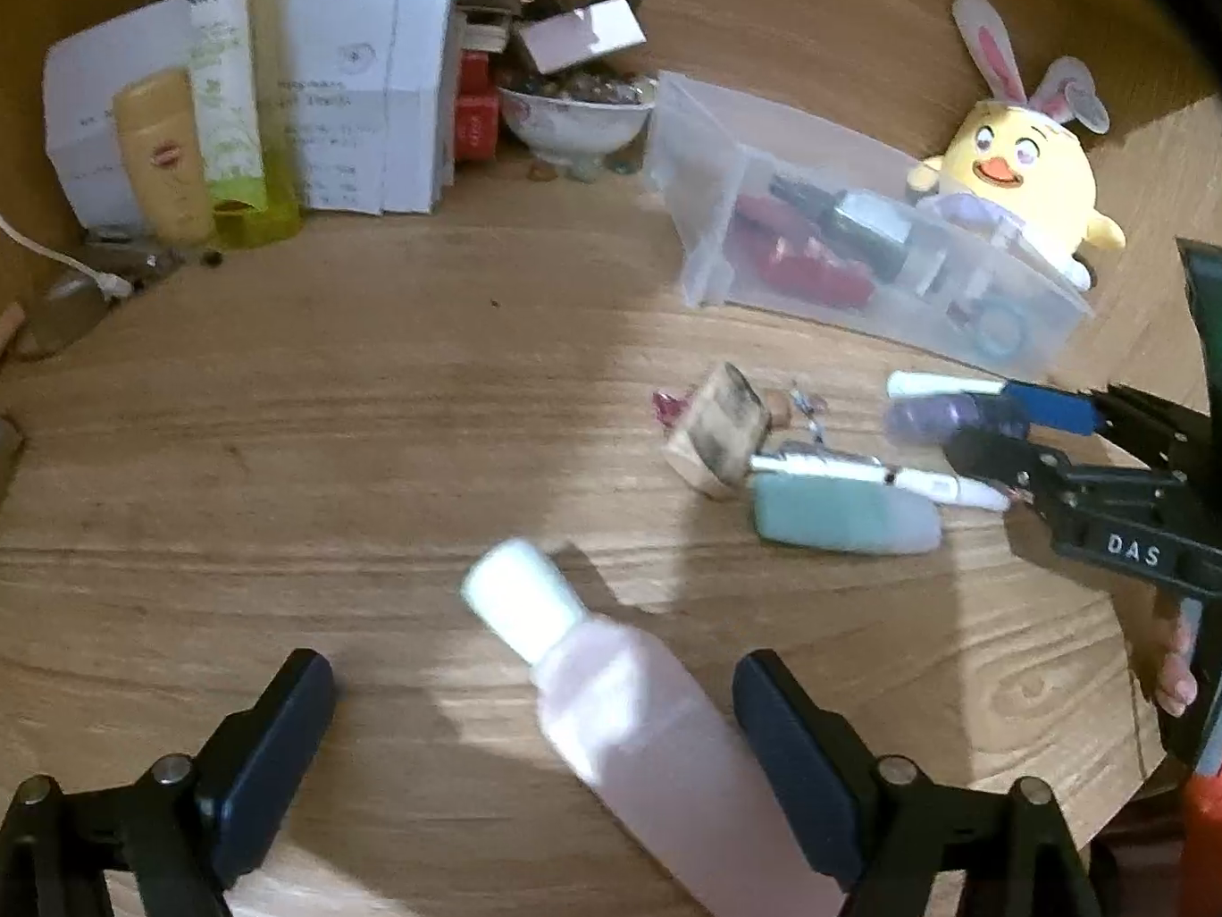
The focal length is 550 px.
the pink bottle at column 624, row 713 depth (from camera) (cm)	11
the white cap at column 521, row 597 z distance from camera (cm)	12
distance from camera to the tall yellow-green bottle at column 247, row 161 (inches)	8
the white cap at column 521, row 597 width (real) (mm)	26
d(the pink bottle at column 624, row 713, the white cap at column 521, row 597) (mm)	34
